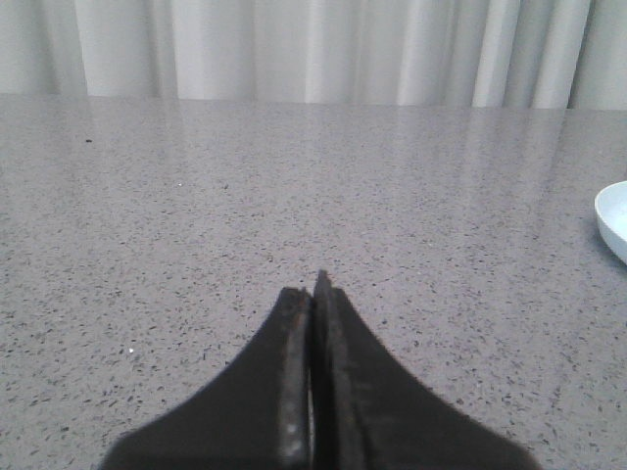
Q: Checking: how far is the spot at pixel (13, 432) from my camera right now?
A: 17.7 centimetres
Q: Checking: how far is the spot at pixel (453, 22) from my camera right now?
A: 64.5 centimetres
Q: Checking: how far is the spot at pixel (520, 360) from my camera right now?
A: 21.8 centimetres
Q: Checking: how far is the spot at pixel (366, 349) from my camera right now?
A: 8.5 centimetres
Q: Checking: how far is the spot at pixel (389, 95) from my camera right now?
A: 68.5 centimetres
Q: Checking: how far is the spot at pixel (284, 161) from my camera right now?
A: 45.6 centimetres
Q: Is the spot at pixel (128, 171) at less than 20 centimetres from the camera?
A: nope
